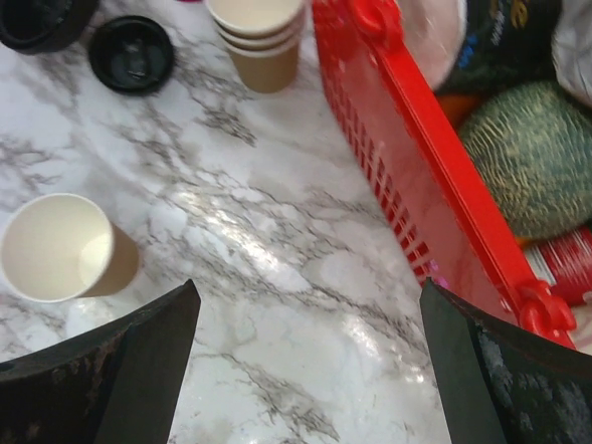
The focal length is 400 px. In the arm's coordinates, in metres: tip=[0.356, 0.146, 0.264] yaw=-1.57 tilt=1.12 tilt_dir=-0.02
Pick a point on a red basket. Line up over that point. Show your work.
Red basket: at (478, 260)
Spot straight below the gripper: (306, 325)
Error right in the image ≈ 0.080 m
Error up in the image ≈ 0.019 m
Image right, in the arm's axes = (cos(yaw), sin(yaw)) = (cos(-1.57), sin(-1.57)) = (0.001, -1.000)
Image up, in the arm's axes = (-sin(yaw), cos(yaw)) = (1.000, 0.001)
Move = error right * image right + error up * image up = 0.080 * (0.001, -1.000) + 0.019 * (1.000, 0.001) = (0.019, -0.080) m
Target = tip + move = (0.356, 0.146) + (0.019, -0.080) = (0.375, 0.066) m
Length of the move = sqrt(0.019^2 + (-0.080)^2) = 0.082 m
Already lined up (within 0.02 m)? 0.082 >= 0.02, so no
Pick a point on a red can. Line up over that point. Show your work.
Red can: at (577, 263)
Spot straight below the gripper: (306, 325)
Error right in the image ≈ 0.213 m
Error up in the image ≈ 0.041 m
Image right, in the arm's axes = (cos(yaw), sin(yaw)) = (cos(-1.57), sin(-1.57)) = (0.001, -1.000)
Image up, in the arm's axes = (-sin(yaw), cos(yaw)) = (1.000, 0.001)
Move = error right * image right + error up * image up = 0.213 * (0.001, -1.000) + 0.041 * (1.000, 0.001) = (0.041, -0.213) m
Target = tip + move = (0.356, 0.146) + (0.041, -0.213) = (0.397, -0.067) m
Length of the move = sqrt(0.041^2 + (-0.213)^2) = 0.217 m
Already lined up (within 0.02 m)? 0.217 >= 0.02, so no
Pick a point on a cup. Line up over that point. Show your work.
Cup: at (266, 70)
Spot straight below the gripper: (306, 325)
Error right in the image ≈ -0.040 m
Error up in the image ≈ 0.239 m
Image right, in the arm's axes = (cos(yaw), sin(yaw)) = (cos(-1.57), sin(-1.57)) = (0.001, -1.000)
Image up, in the arm's axes = (-sin(yaw), cos(yaw)) = (1.000, 0.001)
Move = error right * image right + error up * image up = -0.040 * (0.001, -1.000) + 0.239 * (1.000, 0.001) = (0.239, 0.040) m
Target = tip + move = (0.356, 0.146) + (0.239, 0.040) = (0.595, 0.186) m
Length of the move = sqrt(0.239^2 + 0.040^2) = 0.242 m
Already lined up (within 0.02 m)? 0.242 >= 0.02, so no
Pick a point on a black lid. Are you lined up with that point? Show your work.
Black lid: at (131, 49)
Spot straight below the gripper: (306, 325)
Error right in the image ≈ -0.197 m
Error up in the image ≈ 0.301 m
Image right, in the arm's axes = (cos(yaw), sin(yaw)) = (cos(-1.57), sin(-1.57)) = (0.001, -1.000)
Image up, in the arm's axes = (-sin(yaw), cos(yaw)) = (1.000, 0.001)
Move = error right * image right + error up * image up = -0.197 * (0.001, -1.000) + 0.301 * (1.000, 0.001) = (0.301, 0.197) m
Target = tip + move = (0.356, 0.146) + (0.301, 0.197) = (0.657, 0.343) m
Length of the move = sqrt(0.301^2 + 0.197^2) = 0.360 m
Lined up (within 0.02 m)? 0.360 >= 0.02, so no
